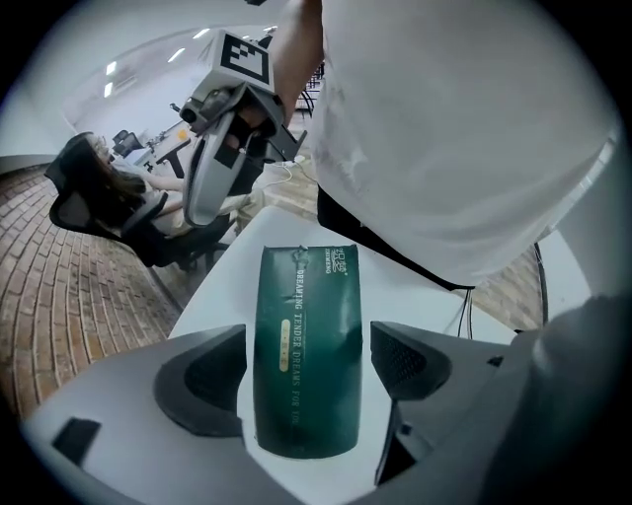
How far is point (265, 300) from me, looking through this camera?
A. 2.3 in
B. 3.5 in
B. 3.5 in
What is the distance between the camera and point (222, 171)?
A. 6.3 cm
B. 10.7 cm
B. 10.7 cm
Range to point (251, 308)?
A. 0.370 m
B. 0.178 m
B. 0.178 m
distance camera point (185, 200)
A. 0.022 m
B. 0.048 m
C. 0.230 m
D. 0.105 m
D. 0.105 m
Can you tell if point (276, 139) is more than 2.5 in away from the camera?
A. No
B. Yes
B. Yes
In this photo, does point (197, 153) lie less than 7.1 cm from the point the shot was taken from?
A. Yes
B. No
B. No
